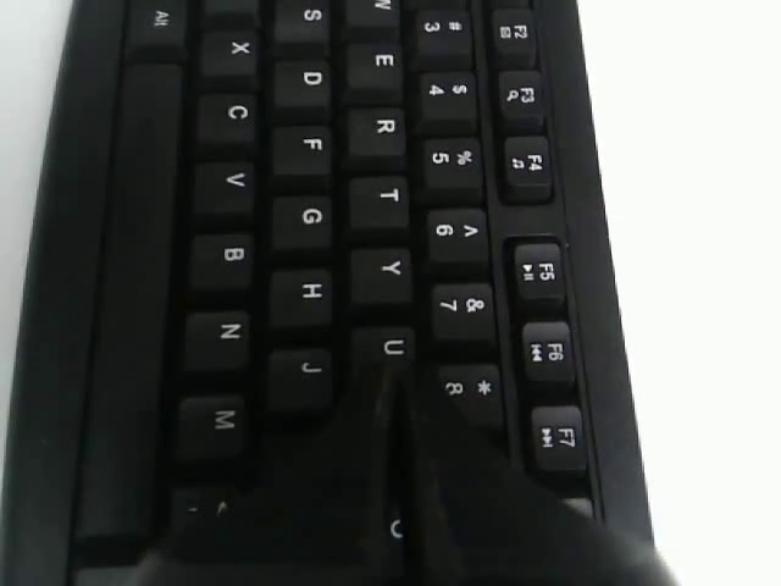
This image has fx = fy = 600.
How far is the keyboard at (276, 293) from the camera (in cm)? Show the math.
Real size ≈ 14.3 cm
Edge pixels: (27, 293), (615, 293)
Apparent size = 615 − 27 = 588 px
Depth = focal length × real size / apparent size = 600 × 14.3 / 588 = 14.6 cm
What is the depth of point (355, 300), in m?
0.141
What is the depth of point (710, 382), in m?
0.161
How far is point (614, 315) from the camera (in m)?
0.145
